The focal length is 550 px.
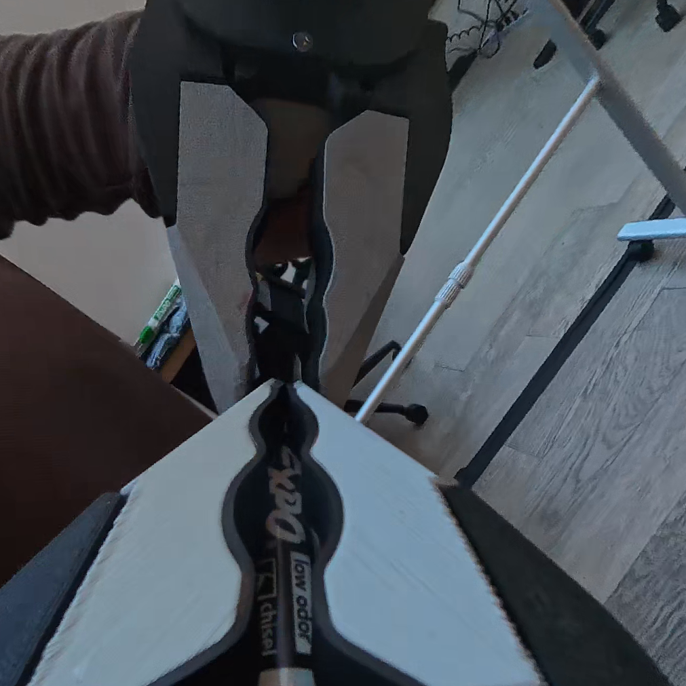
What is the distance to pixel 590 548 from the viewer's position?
1.074 metres

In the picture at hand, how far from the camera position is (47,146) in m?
0.319

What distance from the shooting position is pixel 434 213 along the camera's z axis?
278.0 cm

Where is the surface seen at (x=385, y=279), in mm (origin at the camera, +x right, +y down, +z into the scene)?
(11, -17, 177)

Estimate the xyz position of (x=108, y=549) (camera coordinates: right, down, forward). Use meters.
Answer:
(-0.036, 0.032, 0.076)

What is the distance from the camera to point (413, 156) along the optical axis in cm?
18.6

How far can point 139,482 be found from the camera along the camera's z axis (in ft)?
0.300

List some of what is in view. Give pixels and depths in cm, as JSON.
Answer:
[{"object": "black-and-white dry-erase marker", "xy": [281, 559], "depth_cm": 10.2}]

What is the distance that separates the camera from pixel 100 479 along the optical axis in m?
0.236

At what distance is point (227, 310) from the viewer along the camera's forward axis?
0.162 m

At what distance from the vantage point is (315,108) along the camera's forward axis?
0.194 metres
